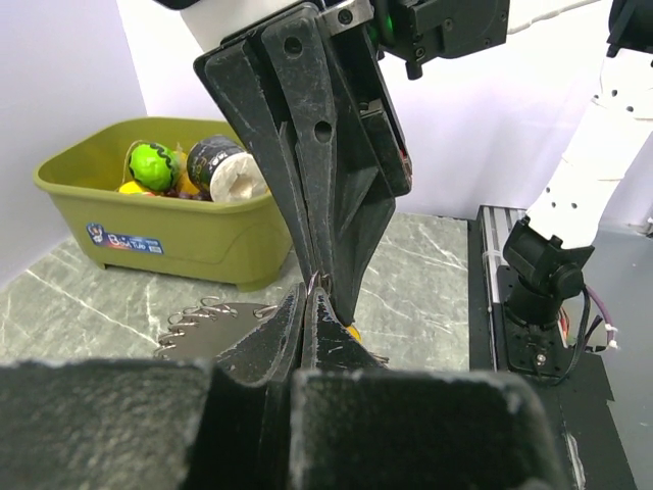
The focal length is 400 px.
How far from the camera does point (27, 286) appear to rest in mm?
622

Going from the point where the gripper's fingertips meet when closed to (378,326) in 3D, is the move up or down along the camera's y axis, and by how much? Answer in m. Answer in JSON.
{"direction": "down", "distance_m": 0.090}

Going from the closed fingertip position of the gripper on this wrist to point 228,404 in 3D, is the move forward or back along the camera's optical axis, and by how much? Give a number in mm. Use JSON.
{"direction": "back", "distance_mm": 107}

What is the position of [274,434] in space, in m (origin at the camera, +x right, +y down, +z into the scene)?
(-0.007, 0.027, 0.057)

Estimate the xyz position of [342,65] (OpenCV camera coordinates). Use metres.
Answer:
(0.007, -0.076, 0.166)

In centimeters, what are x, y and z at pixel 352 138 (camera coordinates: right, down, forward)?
(1.2, -4.9, 18.0)

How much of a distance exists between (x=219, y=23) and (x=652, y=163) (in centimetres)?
77.8

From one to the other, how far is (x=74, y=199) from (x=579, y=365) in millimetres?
688

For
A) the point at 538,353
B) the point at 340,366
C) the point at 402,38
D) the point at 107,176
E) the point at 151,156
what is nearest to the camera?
the point at 340,366

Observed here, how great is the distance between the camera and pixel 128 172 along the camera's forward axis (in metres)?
0.728

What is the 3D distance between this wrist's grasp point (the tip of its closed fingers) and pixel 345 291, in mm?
23

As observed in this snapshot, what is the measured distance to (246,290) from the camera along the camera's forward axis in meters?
0.604

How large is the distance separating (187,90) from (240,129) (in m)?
0.731

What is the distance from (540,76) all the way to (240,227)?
534 mm

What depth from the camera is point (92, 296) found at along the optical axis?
0.604 m

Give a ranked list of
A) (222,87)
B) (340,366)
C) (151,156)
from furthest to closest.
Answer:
(151,156) > (222,87) > (340,366)

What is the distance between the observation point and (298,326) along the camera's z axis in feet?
0.336

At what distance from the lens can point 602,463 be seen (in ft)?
1.297

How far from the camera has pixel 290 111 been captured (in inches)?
6.50

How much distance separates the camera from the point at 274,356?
0.270ft

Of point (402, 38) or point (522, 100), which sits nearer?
point (402, 38)

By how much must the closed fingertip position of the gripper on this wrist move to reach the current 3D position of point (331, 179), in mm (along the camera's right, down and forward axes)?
(8, -45, 11)

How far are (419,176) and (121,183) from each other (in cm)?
56.7

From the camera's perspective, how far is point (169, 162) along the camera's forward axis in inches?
25.98

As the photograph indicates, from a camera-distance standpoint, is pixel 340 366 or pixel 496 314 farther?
pixel 496 314

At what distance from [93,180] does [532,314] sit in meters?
0.712

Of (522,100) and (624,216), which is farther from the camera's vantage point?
(624,216)
